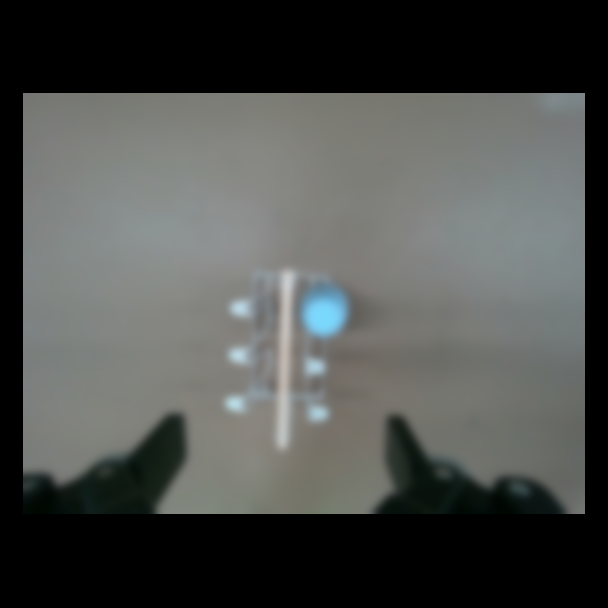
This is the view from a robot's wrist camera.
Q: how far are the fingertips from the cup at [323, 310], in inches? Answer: 12.1 inches
